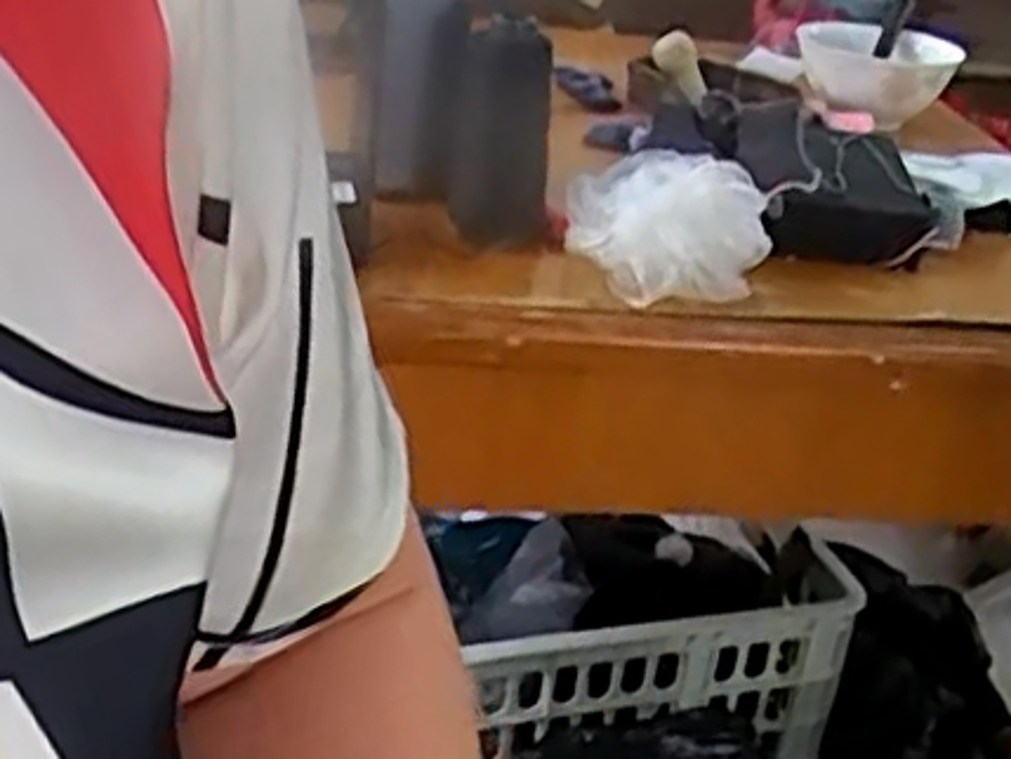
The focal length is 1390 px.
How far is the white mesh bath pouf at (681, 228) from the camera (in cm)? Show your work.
Opposite edges: (564, 239), (771, 240)
Actual size ≈ 10.0 cm
Apparent size = √((771 − 564)² + (240 − 239)²) = 207 px
Depth = focal length × actual size / apparent size = 1390 × 10.0 / 207 = 67.1 cm
